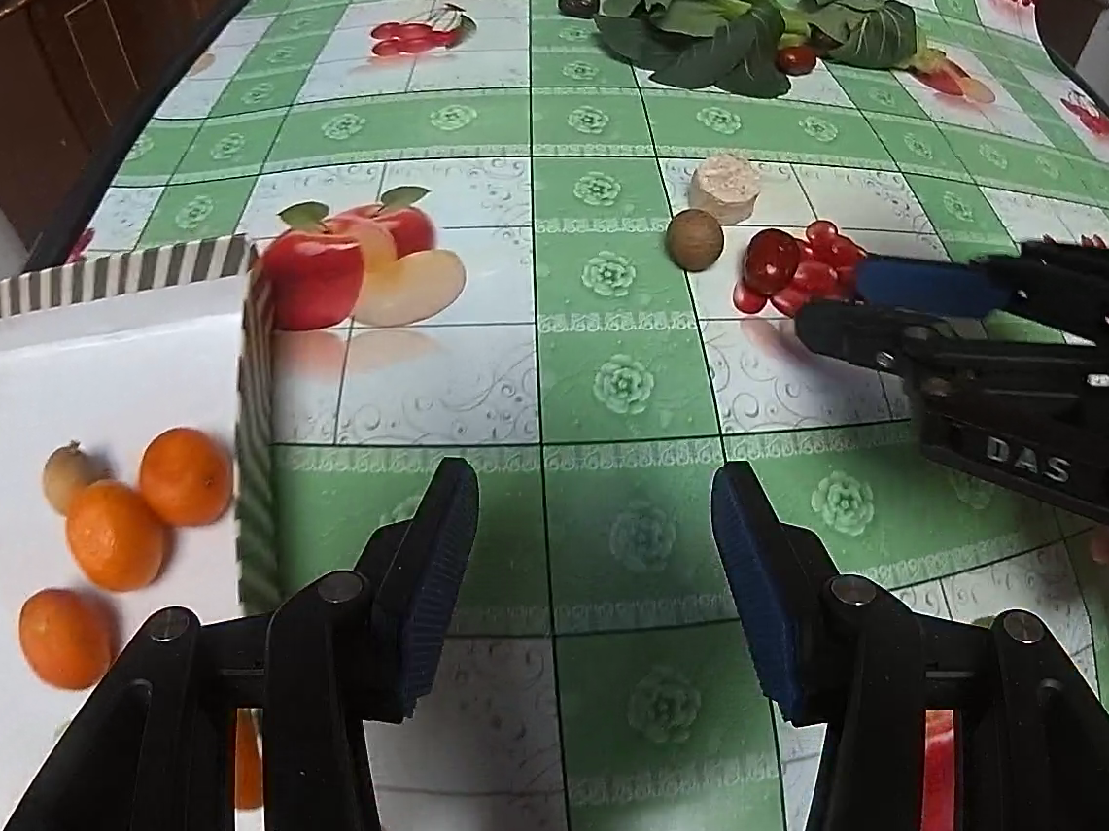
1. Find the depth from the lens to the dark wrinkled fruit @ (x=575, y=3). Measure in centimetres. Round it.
Around 35 cm
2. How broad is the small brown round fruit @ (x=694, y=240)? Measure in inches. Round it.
Around 1 in
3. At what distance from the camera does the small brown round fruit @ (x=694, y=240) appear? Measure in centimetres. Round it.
Around 22 cm
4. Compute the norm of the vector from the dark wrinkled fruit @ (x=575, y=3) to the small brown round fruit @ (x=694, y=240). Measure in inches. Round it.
Around 9 in
